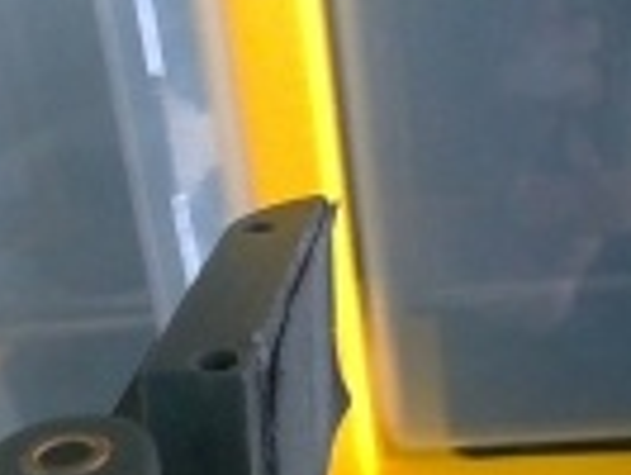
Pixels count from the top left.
What is the distance between the camera and the spot at pixel (211, 463)?
A) 7.9 cm
B) 15.8 cm
C) 1.9 cm
D) 3.9 cm
A)
what depth is the spot at pixel (476, 220) at
A) 14.9 cm
B) 6.8 cm
A)
how far the spot at pixel (547, 178) from the spot at pixel (405, 26)
A) 1.6 cm
B) 5.4 cm
C) 3.0 cm
C)
